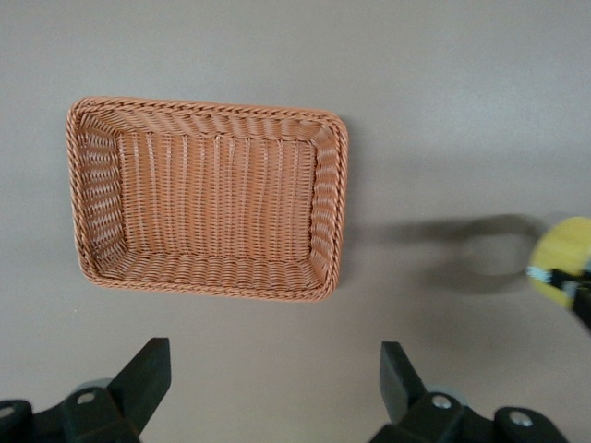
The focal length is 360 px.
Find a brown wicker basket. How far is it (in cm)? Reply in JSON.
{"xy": [337, 212], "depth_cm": 45.3}
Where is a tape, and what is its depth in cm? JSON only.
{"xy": [565, 263], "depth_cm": 34.7}
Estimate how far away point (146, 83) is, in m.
0.479
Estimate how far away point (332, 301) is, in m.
0.545
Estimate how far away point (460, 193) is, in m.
0.506
